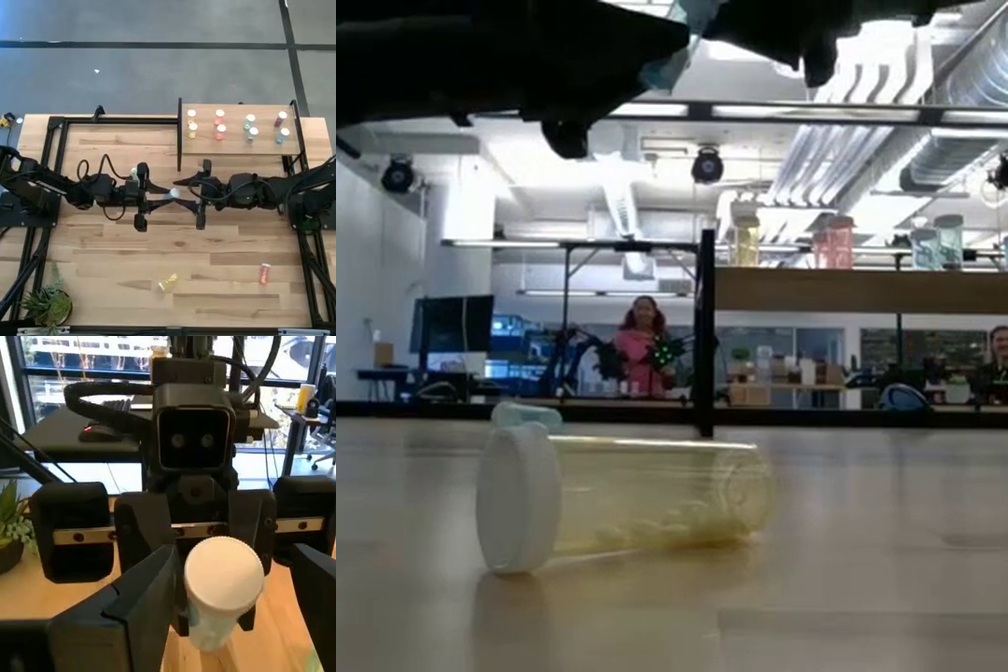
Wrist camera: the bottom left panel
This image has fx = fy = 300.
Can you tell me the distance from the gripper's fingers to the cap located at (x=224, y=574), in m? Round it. ~0.01 m
